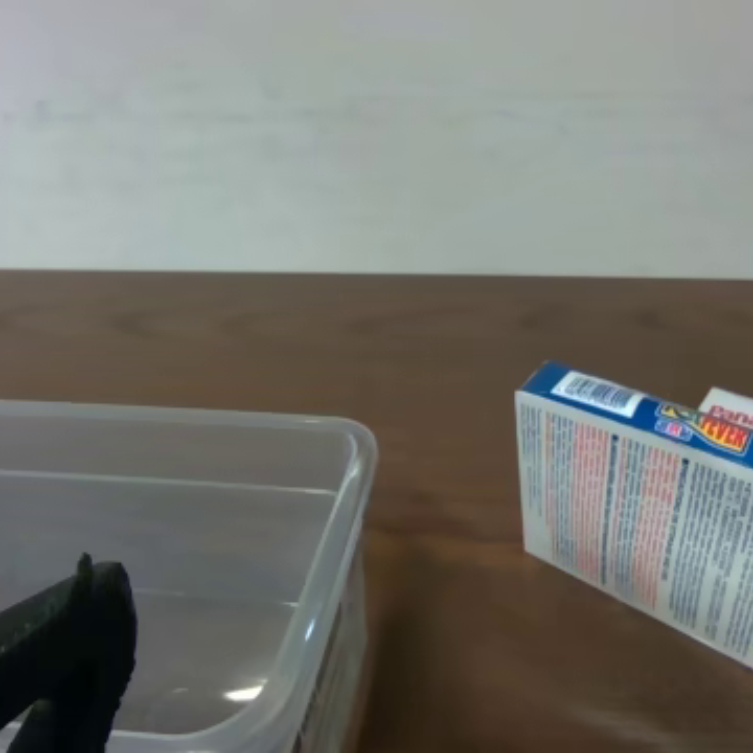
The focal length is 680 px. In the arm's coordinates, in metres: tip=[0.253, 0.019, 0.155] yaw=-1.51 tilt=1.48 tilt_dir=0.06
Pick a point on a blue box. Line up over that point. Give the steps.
Blue box: pixel (745, 523)
Where the gripper would land: below the picture
Offset right in the picture ~ 0.091 m
Offset up in the picture ~ 0.114 m
Picture right, in the arm's axes = (cos(yaw), sin(yaw)) = (cos(-1.51), sin(-1.51)) = (0.061, -0.998)
Picture up, in the arm's axes = (-sin(yaw), cos(yaw)) = (0.998, 0.061)
Move = offset right * picture right + offset up * picture up = 0.091 * (0.061, -0.998) + 0.114 * (0.998, 0.061) = (0.119, -0.084) m
Target = tip + move = (0.253, 0.019) + (0.119, -0.084) = (0.372, -0.065) m
Distance to move = sqrt(0.119**2 + (-0.084)**2) = 0.146 m
Lined up before the move (within 0.02 m)? 0.146 >= 0.02, so no
